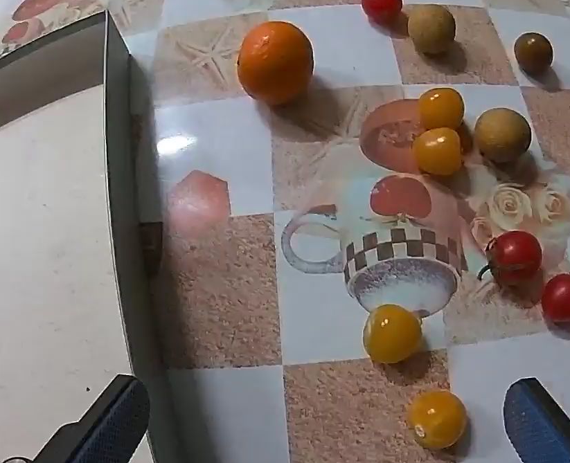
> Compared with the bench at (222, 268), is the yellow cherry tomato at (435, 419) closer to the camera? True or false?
true
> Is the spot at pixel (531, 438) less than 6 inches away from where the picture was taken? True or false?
true
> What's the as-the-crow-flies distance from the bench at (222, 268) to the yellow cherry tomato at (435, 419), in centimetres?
10.4 centimetres
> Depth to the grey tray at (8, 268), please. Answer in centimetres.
18.5 centimetres
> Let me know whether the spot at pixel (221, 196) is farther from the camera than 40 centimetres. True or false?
false
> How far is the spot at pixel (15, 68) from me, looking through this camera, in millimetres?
205 millimetres
